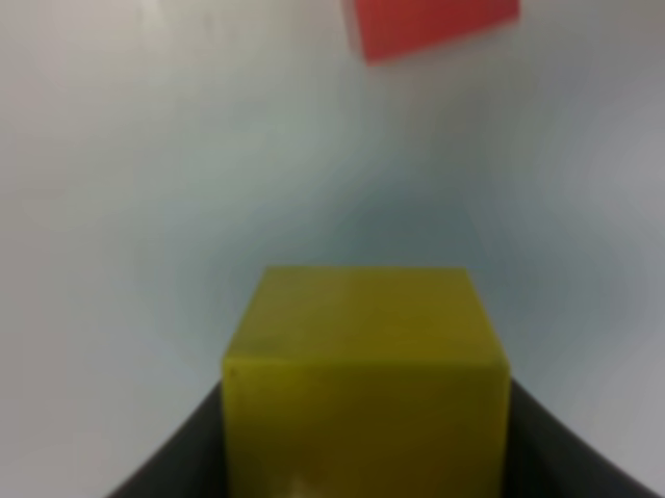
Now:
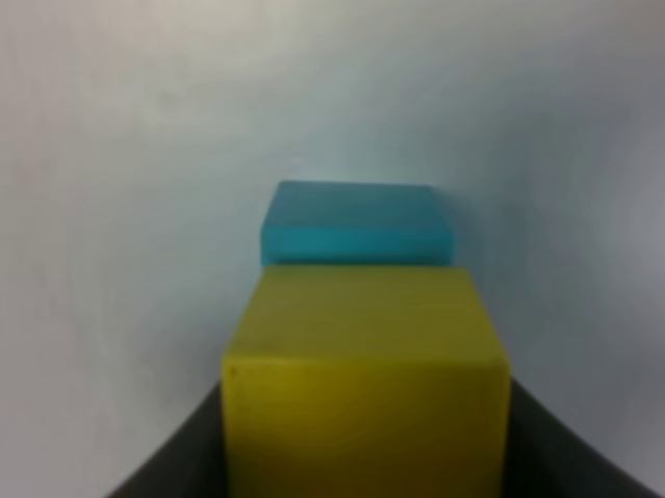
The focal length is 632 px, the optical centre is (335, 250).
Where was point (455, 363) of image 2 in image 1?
moved
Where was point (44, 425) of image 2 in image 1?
[117, 103]
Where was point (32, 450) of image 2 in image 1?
[113, 133]
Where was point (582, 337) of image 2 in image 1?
out of view
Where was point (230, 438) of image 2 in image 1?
moved
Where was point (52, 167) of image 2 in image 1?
out of view
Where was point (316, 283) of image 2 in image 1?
moved
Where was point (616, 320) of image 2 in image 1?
out of view
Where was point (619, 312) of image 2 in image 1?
out of view
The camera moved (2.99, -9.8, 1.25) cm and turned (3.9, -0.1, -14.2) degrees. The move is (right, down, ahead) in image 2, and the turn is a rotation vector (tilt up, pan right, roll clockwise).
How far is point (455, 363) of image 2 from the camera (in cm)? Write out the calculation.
In image 1: it moved, so can't triangulate
Depth by eye: about 10.0 cm
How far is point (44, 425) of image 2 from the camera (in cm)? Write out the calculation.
In image 1: (117, 103)
Lens distortion: small
Without the rotation = (117, 103) rotated by (-3.9, 0.1, 14.2) degrees = (158, 100)
Parallax in y = 100 - 425 = -325 px
Pixels from centre = 100 - 250 = -150 px
Depth = (focal length * move down - pixels from centre * move ahead) / parallax = (632 * (-9.8) - (-150) * 1.25) / (-325) = (-6193.6 - (-187.5)) / (-325) = -6006.1 / (-325) = 18.5 cm
